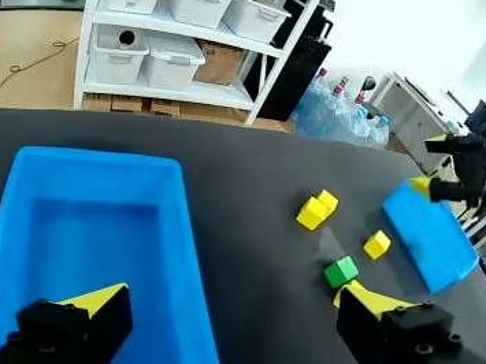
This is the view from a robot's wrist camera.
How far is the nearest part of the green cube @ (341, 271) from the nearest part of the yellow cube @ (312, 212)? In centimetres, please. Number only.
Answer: 6.4
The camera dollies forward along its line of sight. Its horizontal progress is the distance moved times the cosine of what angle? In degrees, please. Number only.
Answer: 41
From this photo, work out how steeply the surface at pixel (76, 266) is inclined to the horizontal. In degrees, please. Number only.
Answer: 1
